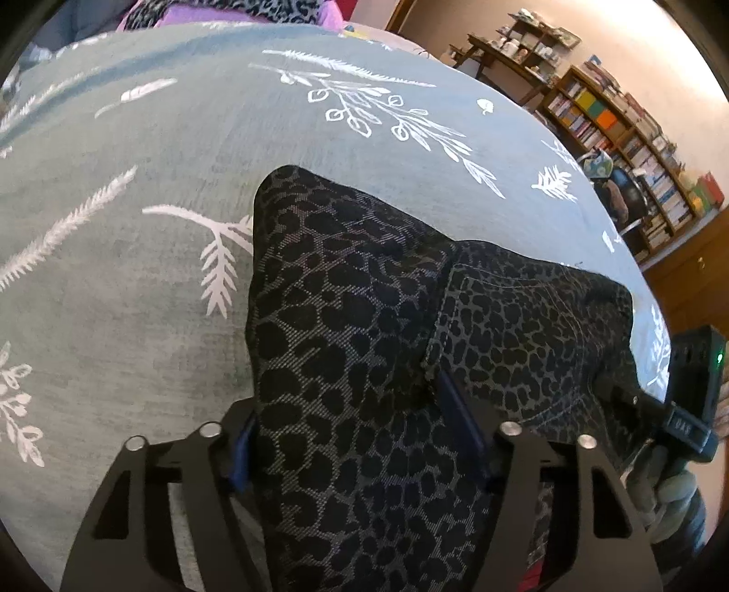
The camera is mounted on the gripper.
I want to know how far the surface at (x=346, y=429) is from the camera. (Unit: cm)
8.3
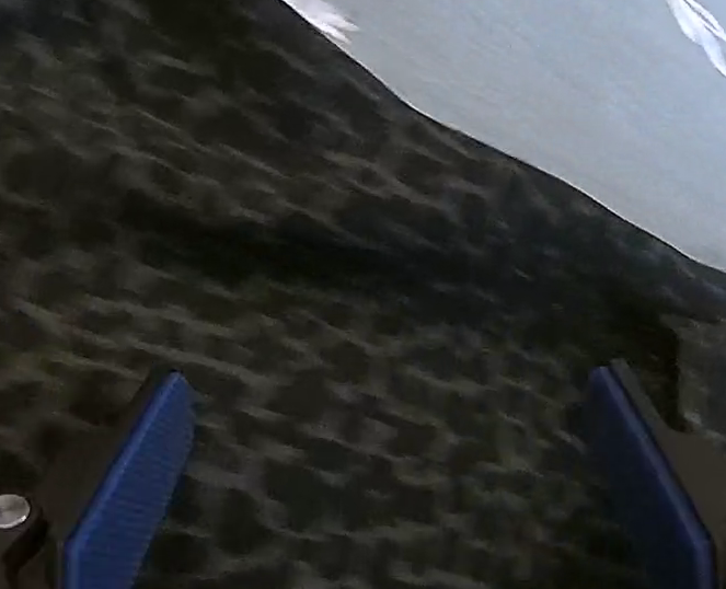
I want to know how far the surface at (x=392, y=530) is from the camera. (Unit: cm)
15.8
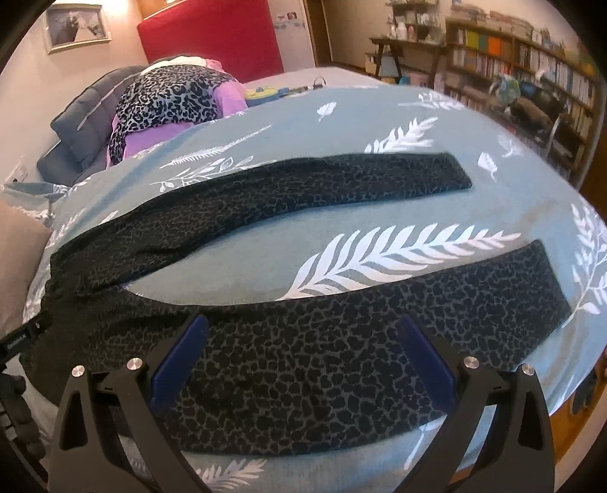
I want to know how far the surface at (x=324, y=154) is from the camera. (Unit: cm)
40.2
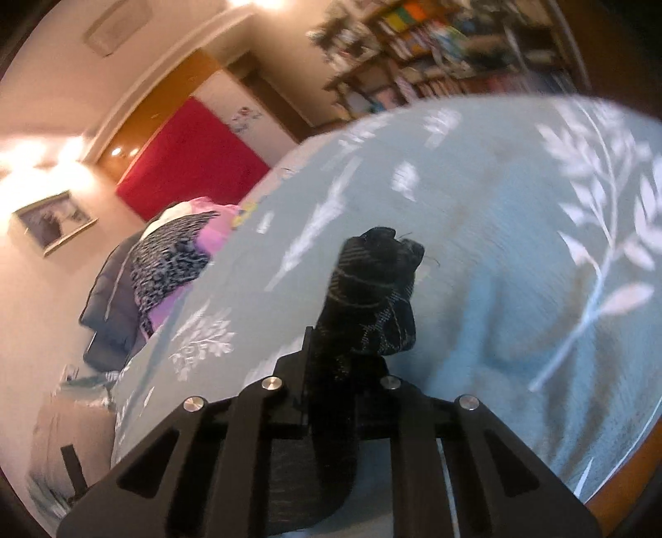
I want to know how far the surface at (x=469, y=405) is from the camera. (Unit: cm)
6.4
